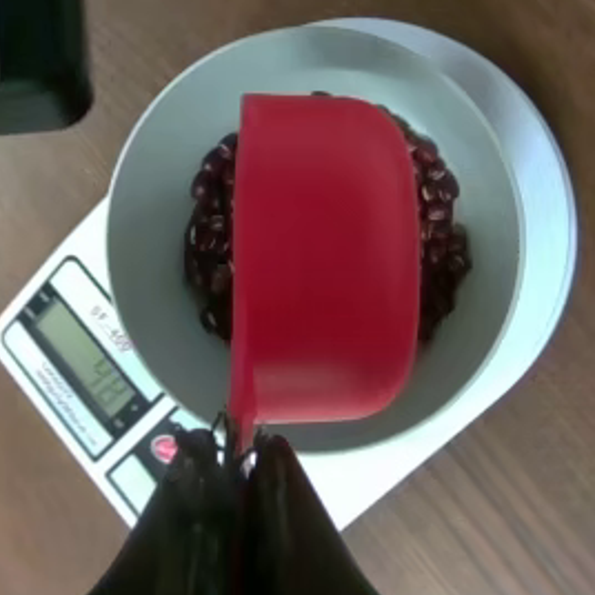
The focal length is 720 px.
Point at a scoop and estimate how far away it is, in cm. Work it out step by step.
Location: (325, 185)
Edge pixels: (237, 268), (419, 273)
Span in pixels = sqrt((419 - 237)**2 + (273 - 268)**2) = 182 px
Real span ~ 2.5 cm
Depth = focal length * real span / span in pixels = 720 * 2.5 / 182 = 9.9 cm
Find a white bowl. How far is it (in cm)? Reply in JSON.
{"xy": [309, 58], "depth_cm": 21.7}
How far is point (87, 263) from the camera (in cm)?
28.9
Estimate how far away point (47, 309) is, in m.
0.30
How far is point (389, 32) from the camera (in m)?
0.24
